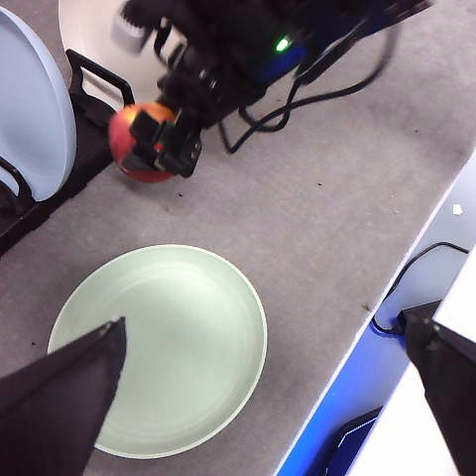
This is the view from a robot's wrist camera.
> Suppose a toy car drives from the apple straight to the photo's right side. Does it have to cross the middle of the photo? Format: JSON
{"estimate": "yes"}
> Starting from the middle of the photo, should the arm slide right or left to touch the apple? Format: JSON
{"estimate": "left"}
